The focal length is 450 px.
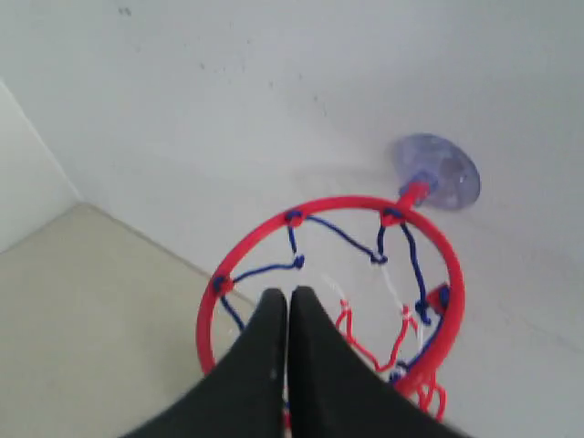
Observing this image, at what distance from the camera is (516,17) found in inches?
5.92

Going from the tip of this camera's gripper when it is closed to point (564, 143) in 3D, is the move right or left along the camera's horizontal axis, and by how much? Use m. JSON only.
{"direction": "right", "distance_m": 0.099}

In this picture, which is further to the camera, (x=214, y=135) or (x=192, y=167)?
(x=192, y=167)

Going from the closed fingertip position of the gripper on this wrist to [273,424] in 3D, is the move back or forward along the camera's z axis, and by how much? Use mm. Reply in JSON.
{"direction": "back", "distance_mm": 59}

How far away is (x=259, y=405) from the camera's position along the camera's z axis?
0.218 feet

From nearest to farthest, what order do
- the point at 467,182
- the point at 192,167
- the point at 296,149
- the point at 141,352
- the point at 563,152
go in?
1. the point at 563,152
2. the point at 467,182
3. the point at 296,149
4. the point at 192,167
5. the point at 141,352

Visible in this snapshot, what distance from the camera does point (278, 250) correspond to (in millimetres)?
366

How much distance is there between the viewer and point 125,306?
1.830ft

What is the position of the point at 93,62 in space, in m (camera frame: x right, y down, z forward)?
(-0.176, -0.123, 0.404)

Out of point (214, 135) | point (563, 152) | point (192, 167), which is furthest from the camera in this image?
point (192, 167)

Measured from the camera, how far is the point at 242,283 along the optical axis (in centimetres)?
48.1

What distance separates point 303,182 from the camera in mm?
289

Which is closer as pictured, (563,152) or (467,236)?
(563,152)

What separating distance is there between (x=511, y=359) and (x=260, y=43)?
0.719 ft

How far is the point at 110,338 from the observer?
51.9 centimetres

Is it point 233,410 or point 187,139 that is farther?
point 187,139

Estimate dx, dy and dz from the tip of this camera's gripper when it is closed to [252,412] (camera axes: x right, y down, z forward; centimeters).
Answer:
(-0.5, -0.2, -5.6)

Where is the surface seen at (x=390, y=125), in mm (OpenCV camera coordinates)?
(47, -36, 214)

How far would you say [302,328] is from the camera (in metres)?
0.094

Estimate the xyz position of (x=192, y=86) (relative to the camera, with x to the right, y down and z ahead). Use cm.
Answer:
(-6.9, -8.0, 31.5)

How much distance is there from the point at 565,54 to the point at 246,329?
13.4 centimetres

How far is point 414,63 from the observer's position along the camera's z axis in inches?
7.30

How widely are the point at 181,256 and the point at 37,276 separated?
0.257 meters

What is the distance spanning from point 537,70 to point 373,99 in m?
0.072

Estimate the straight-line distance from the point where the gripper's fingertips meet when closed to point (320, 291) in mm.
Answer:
243

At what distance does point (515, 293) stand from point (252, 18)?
19.1 cm

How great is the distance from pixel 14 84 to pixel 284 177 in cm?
52.8
